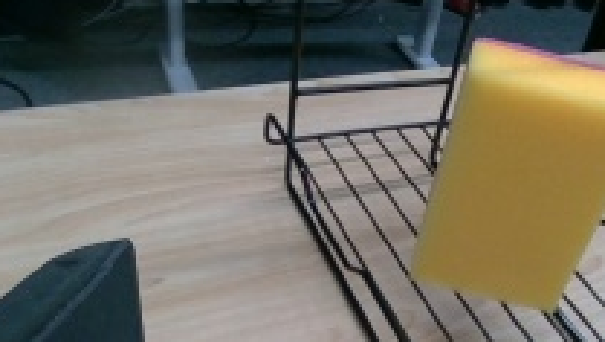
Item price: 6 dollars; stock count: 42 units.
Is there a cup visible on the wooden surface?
No.
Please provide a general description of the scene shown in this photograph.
A yellow sponge is positioned at a black wire rack, which stands on a light wood-grain surface. A dark gripper part is visible at the lower left. In the background, there are pale metal legs and dark cables above a dark floor.
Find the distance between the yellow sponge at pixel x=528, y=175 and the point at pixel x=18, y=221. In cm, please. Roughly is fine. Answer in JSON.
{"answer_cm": 27}
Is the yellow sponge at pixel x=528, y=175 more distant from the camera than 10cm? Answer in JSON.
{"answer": true}
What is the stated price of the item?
6 dollars.
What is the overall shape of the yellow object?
A rectangular block.
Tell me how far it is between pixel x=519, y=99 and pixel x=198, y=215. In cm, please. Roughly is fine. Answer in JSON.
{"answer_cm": 20}
